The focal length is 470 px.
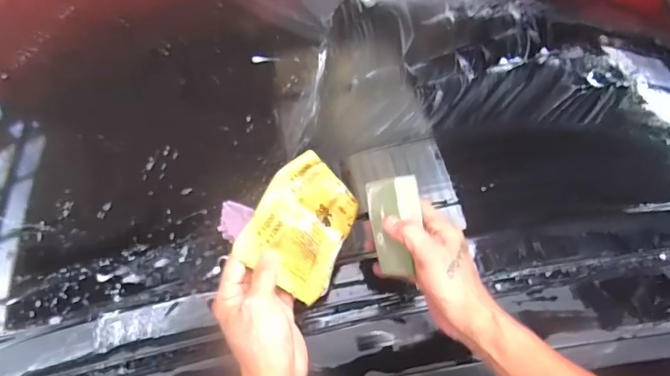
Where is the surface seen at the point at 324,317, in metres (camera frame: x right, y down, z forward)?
(-0.014, 0.164, 0.592)

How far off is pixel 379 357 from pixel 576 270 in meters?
0.28

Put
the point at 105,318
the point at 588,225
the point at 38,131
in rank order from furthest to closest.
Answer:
the point at 38,131
the point at 588,225
the point at 105,318

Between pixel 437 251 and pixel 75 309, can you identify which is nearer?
pixel 437 251

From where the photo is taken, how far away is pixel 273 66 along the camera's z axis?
2.566ft

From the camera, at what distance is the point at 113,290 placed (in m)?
0.60

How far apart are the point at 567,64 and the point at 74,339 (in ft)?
2.75

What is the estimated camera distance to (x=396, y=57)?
78.8 cm

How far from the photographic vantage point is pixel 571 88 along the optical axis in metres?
0.75

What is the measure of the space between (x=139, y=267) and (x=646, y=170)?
731 millimetres

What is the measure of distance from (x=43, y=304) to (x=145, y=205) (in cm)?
17.6

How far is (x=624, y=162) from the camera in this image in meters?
0.70

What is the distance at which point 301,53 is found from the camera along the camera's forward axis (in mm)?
795

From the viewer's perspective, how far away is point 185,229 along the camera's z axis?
2.087ft

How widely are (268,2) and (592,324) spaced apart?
2.430ft

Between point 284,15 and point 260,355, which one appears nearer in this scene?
point 260,355

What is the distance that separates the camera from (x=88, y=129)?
73.1 cm

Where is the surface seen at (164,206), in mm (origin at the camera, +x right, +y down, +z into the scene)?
(-238, 26, 653)

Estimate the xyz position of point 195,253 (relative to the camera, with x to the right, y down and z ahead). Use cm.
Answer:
(-18.4, 8.6, 61.6)

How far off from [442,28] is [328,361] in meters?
0.58

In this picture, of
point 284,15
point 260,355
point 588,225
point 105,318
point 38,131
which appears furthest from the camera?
point 38,131

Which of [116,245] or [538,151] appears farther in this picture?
[538,151]

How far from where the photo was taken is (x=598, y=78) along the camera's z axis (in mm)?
766
